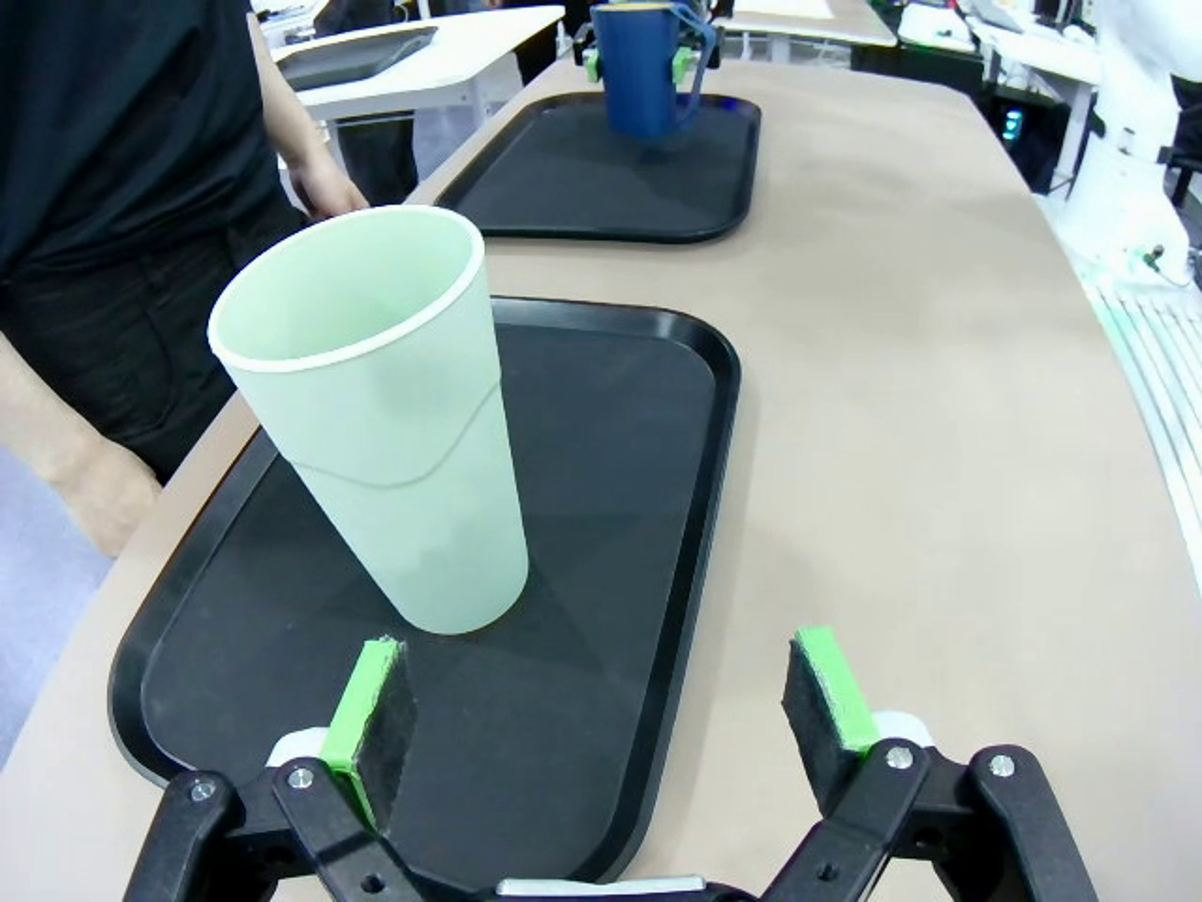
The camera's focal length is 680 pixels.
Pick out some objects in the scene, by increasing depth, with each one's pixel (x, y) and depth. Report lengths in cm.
light green cup: [357, 508], 20.8 cm
black tray: [543, 731], 25.2 cm
black tray: [556, 170], 59.5 cm

